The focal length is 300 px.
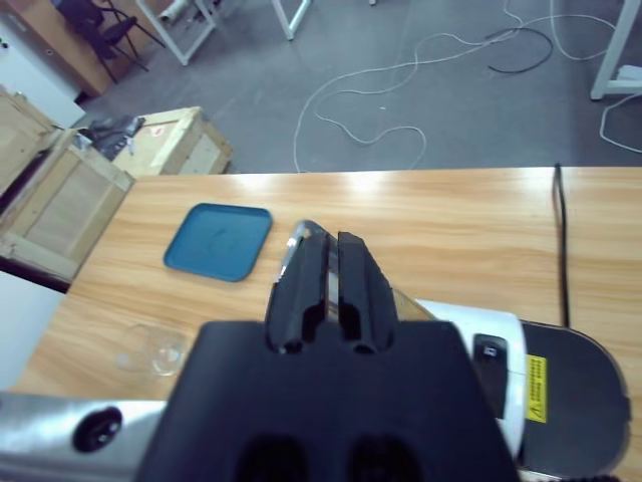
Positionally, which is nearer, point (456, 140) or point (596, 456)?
point (596, 456)

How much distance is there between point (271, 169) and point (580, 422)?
1.874 m

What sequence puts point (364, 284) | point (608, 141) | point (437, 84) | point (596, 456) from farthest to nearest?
point (437, 84), point (608, 141), point (596, 456), point (364, 284)

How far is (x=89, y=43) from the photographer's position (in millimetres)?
3144

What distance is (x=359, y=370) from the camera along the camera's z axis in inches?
2.04

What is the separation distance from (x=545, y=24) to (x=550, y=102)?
2.240 ft

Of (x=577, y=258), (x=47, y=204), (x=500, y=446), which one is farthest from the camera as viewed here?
(x=47, y=204)

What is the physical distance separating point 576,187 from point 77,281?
1.042m

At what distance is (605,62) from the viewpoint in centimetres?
120.4

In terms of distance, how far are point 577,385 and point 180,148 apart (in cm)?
172.8

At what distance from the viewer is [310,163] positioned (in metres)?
1.780

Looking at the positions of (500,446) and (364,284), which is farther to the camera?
(364,284)

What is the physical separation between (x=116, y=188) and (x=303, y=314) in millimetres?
1581

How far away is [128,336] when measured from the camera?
586 mm

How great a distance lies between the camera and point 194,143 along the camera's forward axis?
158.8cm

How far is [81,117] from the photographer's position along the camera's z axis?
3.408 m

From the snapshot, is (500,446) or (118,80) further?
(118,80)

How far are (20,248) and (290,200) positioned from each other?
1077 millimetres

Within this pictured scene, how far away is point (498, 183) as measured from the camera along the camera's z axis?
0.486 meters

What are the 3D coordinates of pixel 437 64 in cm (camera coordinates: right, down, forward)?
(66.4, -115.6, 180.7)

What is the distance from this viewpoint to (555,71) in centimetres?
149.4

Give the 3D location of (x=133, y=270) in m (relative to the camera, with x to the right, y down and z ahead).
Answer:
(-0.443, 0.037, 0.676)

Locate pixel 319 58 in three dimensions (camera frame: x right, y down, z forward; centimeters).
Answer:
(-7.3, -150.3, 228.4)
